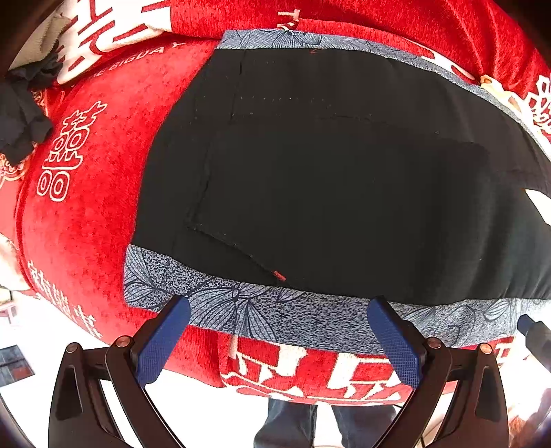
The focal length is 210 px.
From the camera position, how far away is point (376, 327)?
0.327ft

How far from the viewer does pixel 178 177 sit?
0.198m

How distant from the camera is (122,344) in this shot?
6.4 cm

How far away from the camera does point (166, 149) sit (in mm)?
206

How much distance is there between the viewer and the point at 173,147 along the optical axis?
20.4 cm

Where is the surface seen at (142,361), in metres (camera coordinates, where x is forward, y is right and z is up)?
(0.060, -0.051, -0.049)

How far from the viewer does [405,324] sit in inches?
3.10

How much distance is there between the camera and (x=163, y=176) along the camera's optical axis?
7.94 inches

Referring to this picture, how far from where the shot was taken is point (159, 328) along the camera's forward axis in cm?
8.1

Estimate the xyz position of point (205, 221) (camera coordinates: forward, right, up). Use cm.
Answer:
(18.6, -6.2, 1.2)
